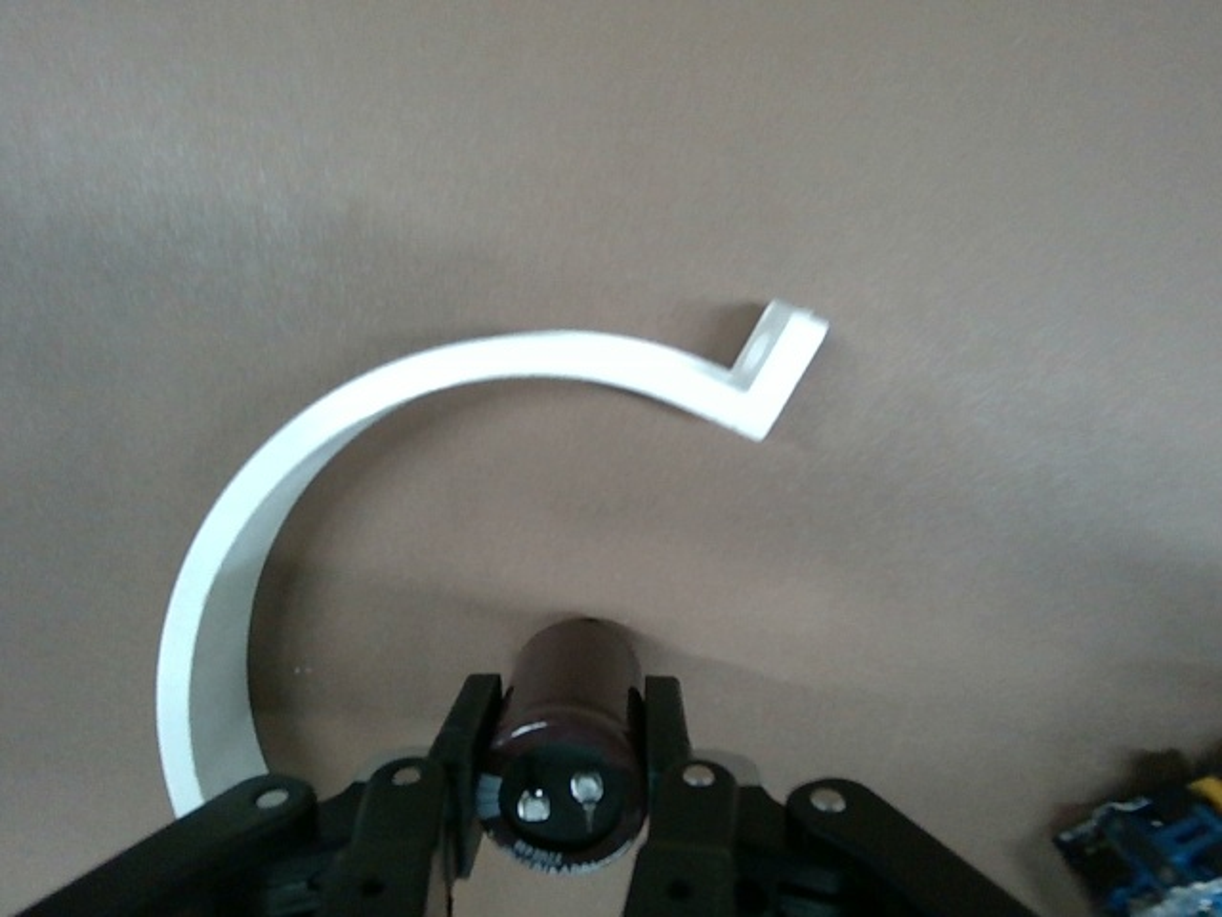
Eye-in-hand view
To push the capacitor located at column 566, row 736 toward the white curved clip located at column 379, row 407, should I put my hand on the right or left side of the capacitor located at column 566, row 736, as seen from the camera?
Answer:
Right
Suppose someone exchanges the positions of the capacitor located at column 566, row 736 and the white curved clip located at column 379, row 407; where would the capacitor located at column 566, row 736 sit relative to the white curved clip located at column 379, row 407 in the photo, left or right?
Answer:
Left
